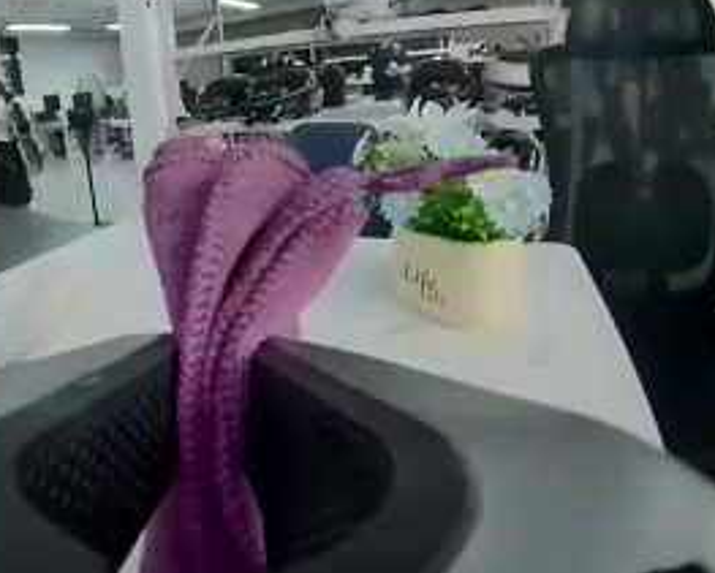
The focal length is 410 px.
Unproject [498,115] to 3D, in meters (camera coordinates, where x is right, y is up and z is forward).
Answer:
(0.586, 0.626, 1.564)

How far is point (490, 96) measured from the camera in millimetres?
1666

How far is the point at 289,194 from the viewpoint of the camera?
0.102 metres

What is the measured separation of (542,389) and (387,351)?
0.121 meters

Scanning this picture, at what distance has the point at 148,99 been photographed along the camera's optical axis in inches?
71.77

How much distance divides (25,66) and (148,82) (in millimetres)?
3333

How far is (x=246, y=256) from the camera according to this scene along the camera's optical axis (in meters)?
0.098

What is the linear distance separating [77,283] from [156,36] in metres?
1.916

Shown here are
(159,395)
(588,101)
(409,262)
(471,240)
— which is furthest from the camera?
(588,101)

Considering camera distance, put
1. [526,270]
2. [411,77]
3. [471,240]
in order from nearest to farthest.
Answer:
1. [471,240]
2. [526,270]
3. [411,77]

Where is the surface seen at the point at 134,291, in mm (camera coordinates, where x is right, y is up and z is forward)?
(-251, -19, 439)

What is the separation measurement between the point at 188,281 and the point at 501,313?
344 millimetres

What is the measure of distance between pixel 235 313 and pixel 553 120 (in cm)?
100.7

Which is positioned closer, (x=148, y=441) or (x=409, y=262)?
(x=148, y=441)

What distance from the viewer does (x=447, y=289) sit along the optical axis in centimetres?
38.0

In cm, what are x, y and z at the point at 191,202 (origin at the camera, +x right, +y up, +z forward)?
(-4.0, 1.9, 9.5)

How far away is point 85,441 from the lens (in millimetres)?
69

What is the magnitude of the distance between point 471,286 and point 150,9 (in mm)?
2155

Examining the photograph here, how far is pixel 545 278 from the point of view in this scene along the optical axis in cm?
46.4

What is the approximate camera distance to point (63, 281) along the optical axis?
38.1 centimetres

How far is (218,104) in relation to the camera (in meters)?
1.927

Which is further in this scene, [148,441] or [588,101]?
[588,101]

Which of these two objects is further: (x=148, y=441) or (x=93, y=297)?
(x=93, y=297)
